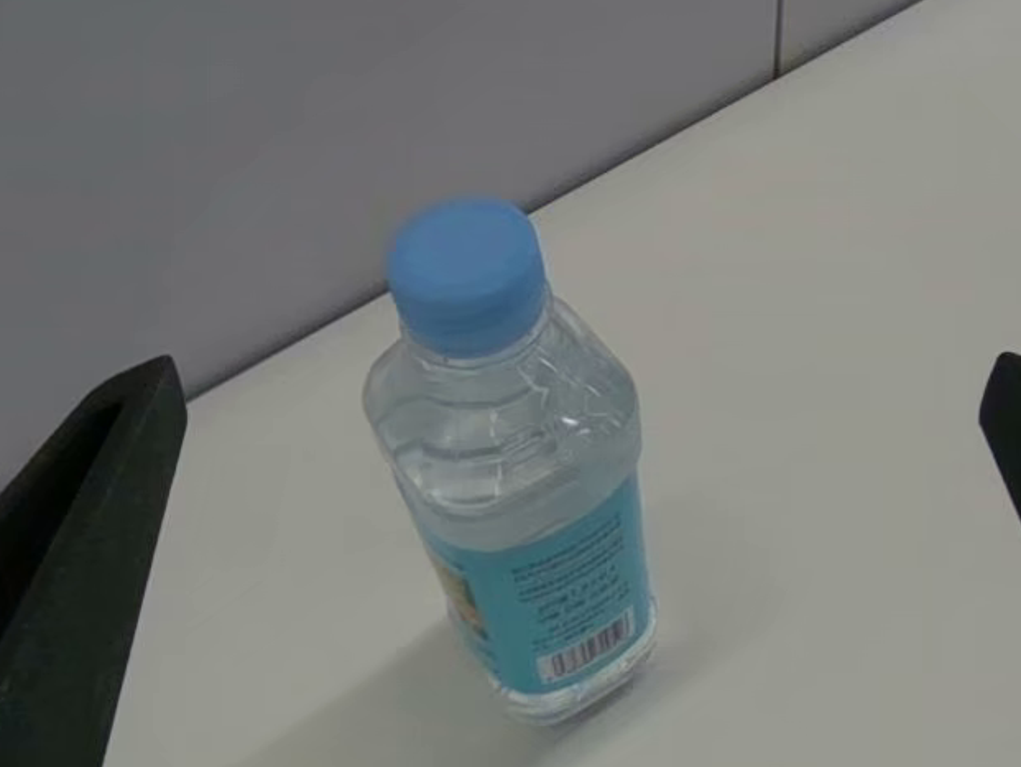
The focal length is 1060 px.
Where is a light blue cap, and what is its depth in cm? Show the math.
Pixel: (469, 264)
Opposite edges: (446, 201), (486, 352)
Size in the image = √((486 - 446)² + (352 - 201)²) = 156 px
Actual size ≈ 3.5 cm
Depth = focal length × actual size / size in the image = 1060 × 3.5 / 156 = 23.8 cm
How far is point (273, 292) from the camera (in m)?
0.444
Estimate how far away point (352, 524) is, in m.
0.404
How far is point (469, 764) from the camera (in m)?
0.339
